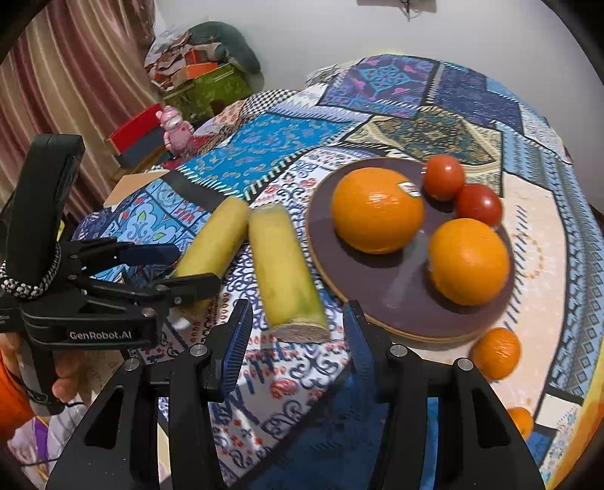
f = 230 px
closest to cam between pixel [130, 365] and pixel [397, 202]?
pixel [130, 365]
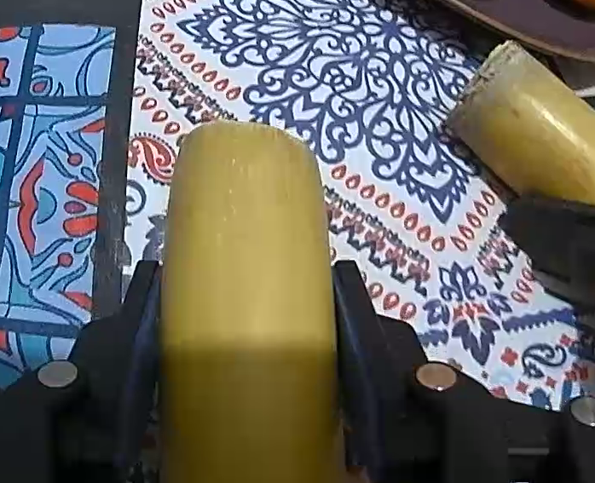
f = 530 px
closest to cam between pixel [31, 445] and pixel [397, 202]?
pixel [31, 445]
